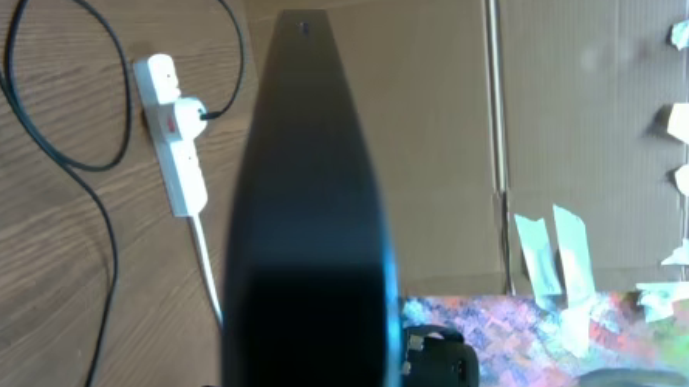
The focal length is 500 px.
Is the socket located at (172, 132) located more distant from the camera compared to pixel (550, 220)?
no
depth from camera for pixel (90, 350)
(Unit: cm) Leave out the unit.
48.0
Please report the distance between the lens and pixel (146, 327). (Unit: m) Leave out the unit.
0.569
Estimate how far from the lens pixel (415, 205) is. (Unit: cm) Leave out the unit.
101.0
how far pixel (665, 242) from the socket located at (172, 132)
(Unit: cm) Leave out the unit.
88.4
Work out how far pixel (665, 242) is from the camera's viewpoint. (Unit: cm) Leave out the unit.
95.4
